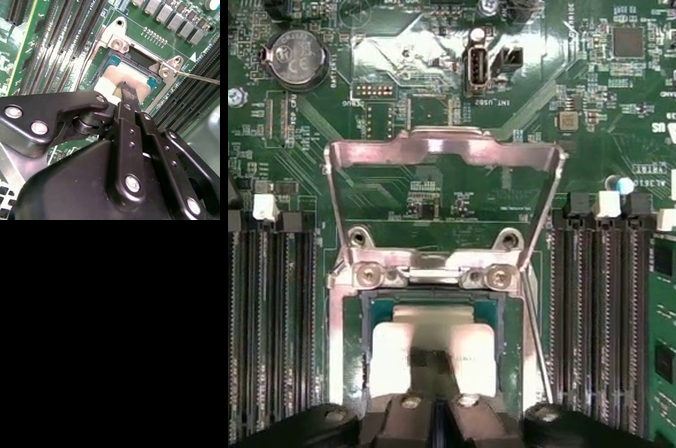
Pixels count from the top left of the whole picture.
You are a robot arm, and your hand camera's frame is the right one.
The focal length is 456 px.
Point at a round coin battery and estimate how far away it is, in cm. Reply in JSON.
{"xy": [299, 57], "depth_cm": 16.4}
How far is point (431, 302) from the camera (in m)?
0.161
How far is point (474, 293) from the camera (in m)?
0.161
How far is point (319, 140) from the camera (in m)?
0.169
